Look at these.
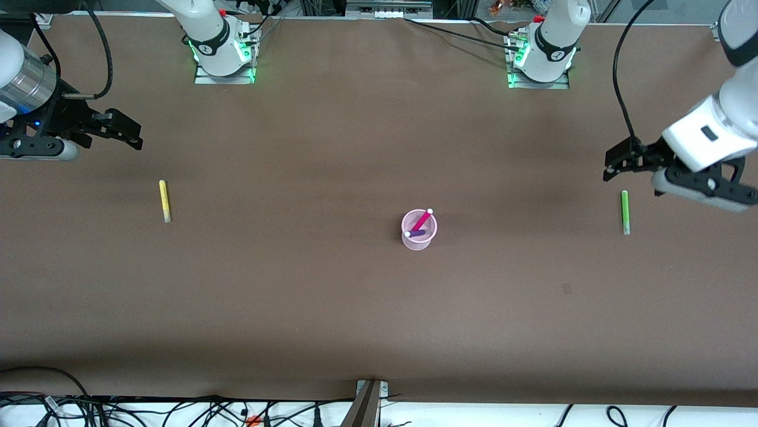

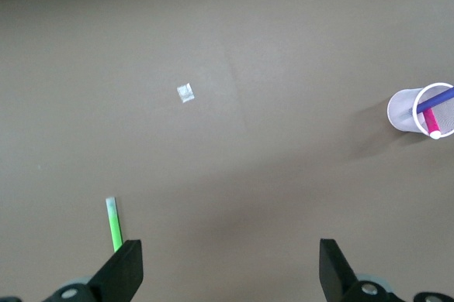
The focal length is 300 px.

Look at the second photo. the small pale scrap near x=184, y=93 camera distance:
557 mm.
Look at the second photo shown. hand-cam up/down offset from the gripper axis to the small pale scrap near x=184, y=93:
99 mm up.
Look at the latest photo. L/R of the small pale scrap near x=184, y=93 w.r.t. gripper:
Left.
